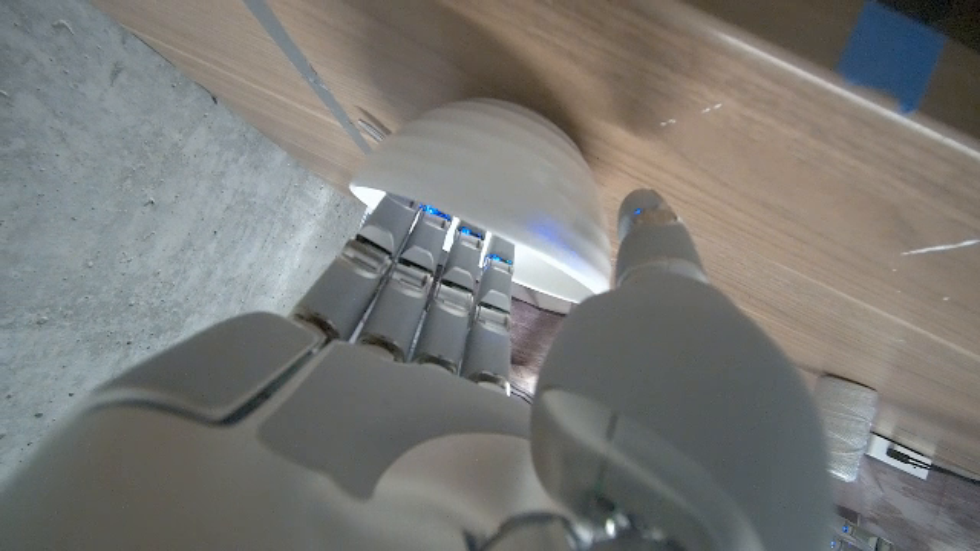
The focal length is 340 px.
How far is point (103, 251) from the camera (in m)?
0.366
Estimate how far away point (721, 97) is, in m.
0.109
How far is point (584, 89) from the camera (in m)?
0.133
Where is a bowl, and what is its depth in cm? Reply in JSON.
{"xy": [483, 182], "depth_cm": 11.6}
